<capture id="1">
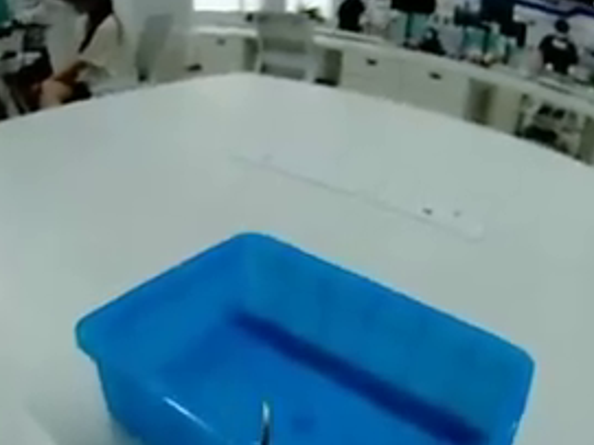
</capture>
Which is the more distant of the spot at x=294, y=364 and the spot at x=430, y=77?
The spot at x=430, y=77.
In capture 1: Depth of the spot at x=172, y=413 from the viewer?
0.15 m.
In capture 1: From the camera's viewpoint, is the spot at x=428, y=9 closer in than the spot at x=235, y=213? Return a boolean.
False
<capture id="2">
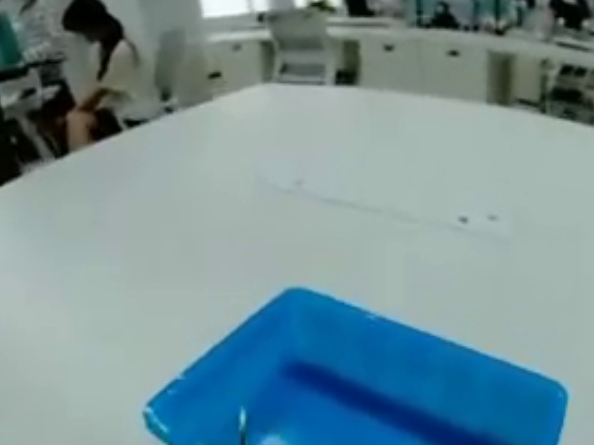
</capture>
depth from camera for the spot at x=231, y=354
0.23 m.
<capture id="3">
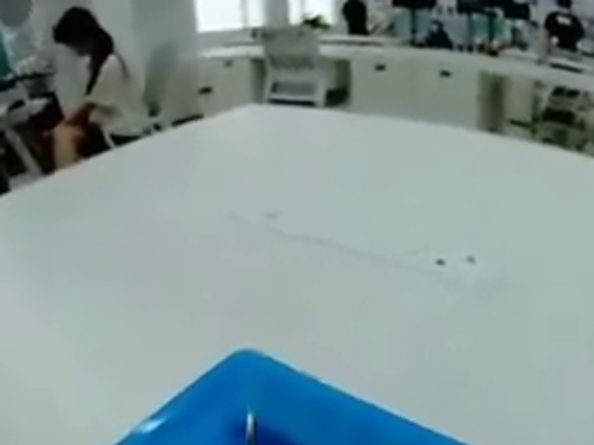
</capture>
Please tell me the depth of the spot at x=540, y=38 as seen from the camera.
4.22 m.
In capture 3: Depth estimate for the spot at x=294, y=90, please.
2.99 m.
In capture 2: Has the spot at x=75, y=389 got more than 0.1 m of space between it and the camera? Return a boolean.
True
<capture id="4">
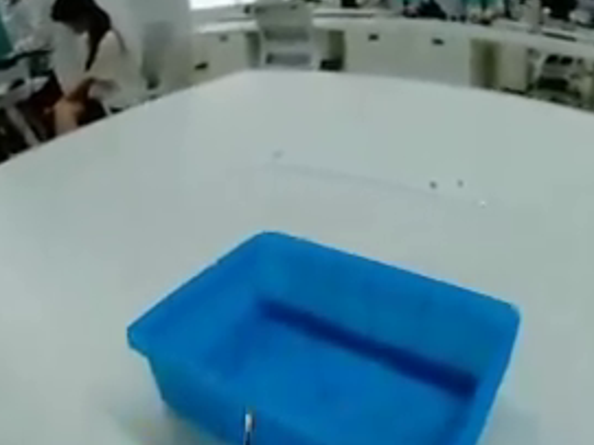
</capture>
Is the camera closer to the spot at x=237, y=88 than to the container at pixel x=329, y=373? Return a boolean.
False
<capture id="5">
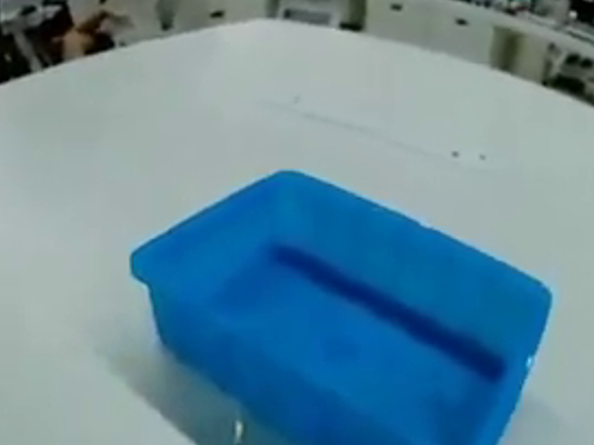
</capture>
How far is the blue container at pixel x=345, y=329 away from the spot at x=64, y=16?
2.44 m.
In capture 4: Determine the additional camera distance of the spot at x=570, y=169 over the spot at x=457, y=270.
0.18 m.
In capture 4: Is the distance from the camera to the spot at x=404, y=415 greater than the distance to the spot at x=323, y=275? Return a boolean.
False
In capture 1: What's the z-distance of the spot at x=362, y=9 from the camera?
5.31 m.
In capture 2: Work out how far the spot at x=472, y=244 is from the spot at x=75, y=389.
0.35 m.
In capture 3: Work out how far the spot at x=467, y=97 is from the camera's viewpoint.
2.36 m.
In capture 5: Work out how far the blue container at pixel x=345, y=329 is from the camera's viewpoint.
0.24 m.
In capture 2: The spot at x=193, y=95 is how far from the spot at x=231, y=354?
3.67 m.
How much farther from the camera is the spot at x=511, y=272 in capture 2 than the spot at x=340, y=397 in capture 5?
0.22 m.
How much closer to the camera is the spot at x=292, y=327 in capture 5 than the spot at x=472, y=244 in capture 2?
0.17 m.
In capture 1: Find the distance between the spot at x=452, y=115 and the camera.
2.46 m.
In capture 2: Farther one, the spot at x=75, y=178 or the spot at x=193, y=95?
The spot at x=193, y=95.
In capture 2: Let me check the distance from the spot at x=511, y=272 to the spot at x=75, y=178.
0.60 m.
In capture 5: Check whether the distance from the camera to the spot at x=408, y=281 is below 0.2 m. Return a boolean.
False
